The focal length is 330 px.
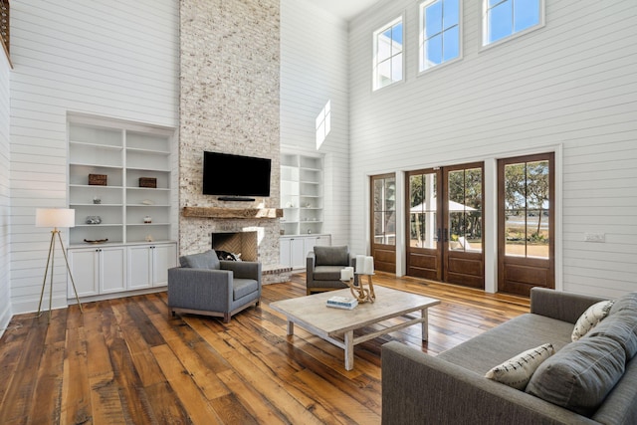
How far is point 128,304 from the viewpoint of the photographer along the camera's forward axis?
482 centimetres

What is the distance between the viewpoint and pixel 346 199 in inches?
322

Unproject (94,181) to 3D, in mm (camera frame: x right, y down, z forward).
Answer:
(-3592, -494, 5211)

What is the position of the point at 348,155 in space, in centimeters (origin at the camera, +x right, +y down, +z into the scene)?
(77, -143, 823)

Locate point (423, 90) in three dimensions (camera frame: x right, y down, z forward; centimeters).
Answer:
(211, -246, 654)

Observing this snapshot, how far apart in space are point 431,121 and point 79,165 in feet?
20.6

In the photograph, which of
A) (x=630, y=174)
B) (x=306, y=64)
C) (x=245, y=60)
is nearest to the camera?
(x=630, y=174)

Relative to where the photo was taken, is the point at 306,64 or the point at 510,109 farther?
the point at 306,64

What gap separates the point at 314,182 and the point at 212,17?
3.95 metres

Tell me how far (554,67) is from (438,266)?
12.3ft

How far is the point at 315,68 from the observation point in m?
7.67

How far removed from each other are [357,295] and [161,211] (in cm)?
421

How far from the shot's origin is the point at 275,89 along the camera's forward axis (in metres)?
6.79

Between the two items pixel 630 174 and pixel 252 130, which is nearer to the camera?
pixel 630 174

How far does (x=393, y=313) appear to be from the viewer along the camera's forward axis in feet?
10.3

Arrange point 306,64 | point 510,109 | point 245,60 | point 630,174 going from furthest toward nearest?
point 306,64
point 245,60
point 510,109
point 630,174

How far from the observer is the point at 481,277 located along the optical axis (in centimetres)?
572

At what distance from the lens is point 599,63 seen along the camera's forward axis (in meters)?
4.39

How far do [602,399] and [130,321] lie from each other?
4.45 metres

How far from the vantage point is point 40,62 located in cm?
453

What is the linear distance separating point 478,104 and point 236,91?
443 centimetres

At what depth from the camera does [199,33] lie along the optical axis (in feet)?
19.0

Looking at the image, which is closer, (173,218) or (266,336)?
(266,336)
